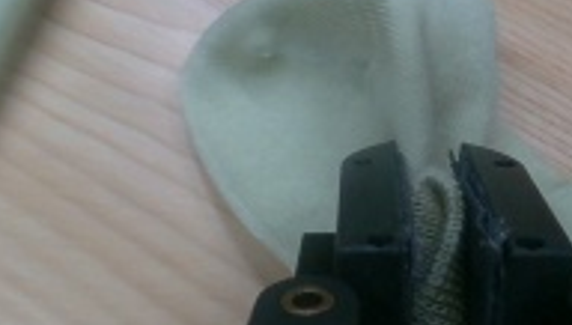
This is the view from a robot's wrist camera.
depth reading for the point at x=335, y=58	12 cm
camera range to the point at x=451, y=43	11 cm
the point at x=245, y=156 depth from viewpoint	11 cm
the point at x=347, y=314 camera range	7 cm
